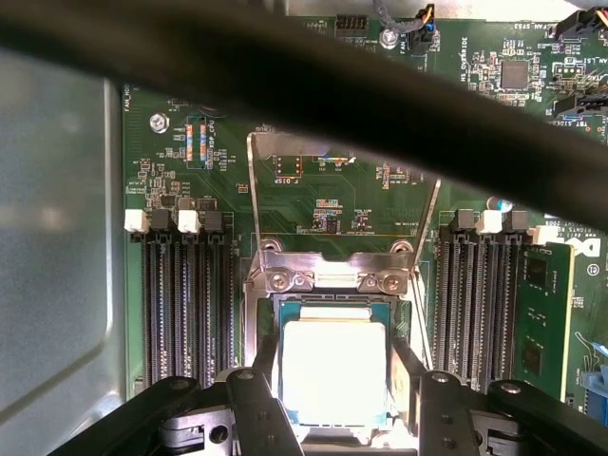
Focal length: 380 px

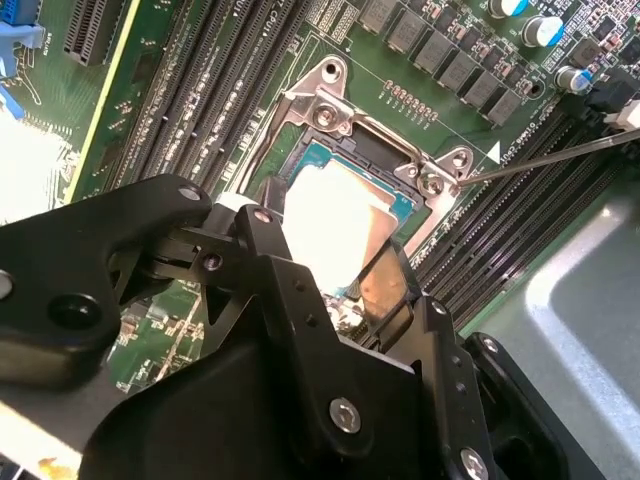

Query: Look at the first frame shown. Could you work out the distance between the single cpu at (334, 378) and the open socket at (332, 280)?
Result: about 4.0 centimeters
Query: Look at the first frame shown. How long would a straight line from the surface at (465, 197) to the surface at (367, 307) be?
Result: about 6.2 centimeters
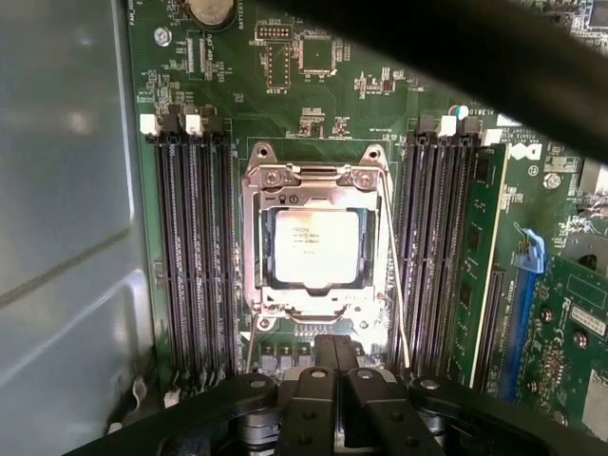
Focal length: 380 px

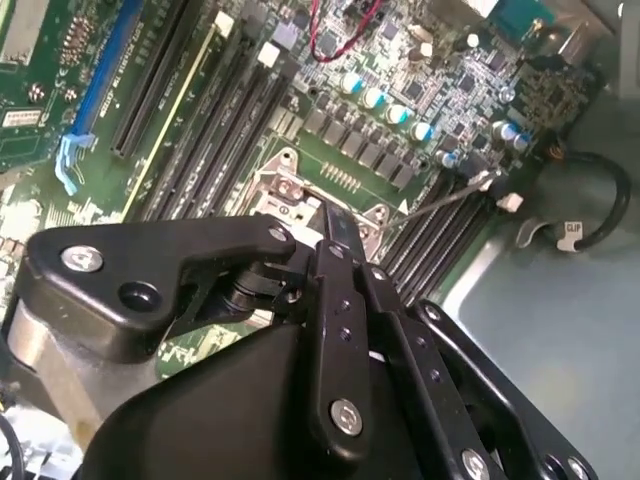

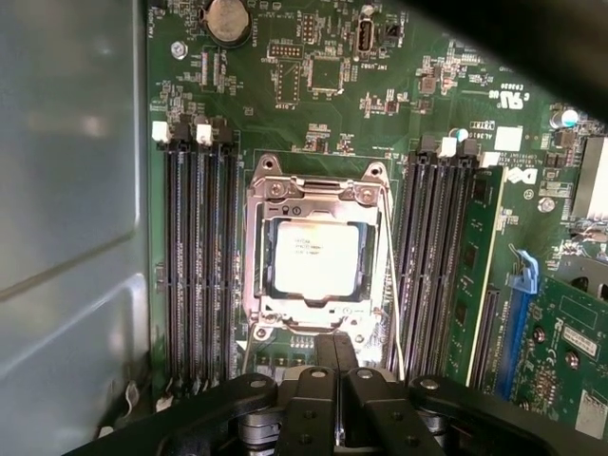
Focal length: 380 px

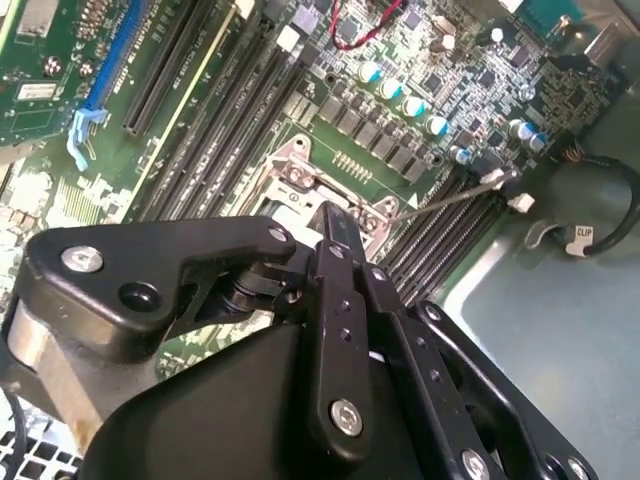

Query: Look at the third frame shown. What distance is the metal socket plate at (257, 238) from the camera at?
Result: about 19.5 centimeters
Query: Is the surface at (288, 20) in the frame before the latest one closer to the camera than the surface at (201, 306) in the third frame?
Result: yes
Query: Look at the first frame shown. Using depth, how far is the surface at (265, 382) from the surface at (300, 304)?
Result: about 5.5 centimeters
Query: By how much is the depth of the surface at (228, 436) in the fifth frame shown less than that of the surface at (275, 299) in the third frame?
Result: 10.0 centimeters
